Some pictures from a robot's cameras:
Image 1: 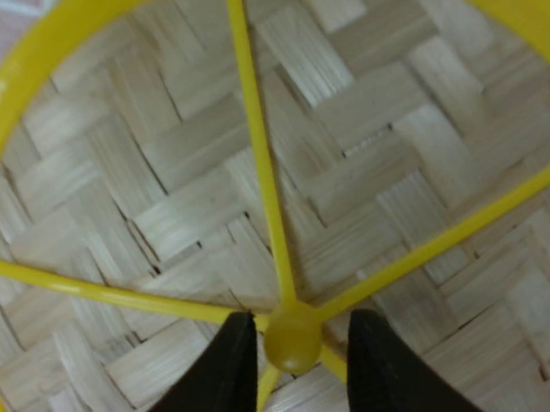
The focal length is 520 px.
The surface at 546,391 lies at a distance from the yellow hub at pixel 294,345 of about 0.078 m.
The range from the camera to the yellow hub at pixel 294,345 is 0.127 m.
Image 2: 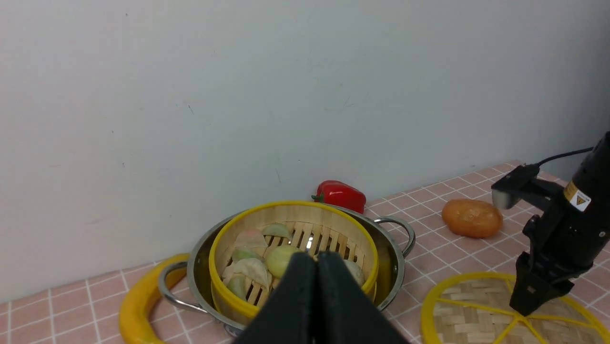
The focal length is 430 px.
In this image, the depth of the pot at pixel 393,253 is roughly 0.578 m.
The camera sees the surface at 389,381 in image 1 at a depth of 0.083 m.
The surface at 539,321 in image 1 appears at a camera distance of 0.145 m.
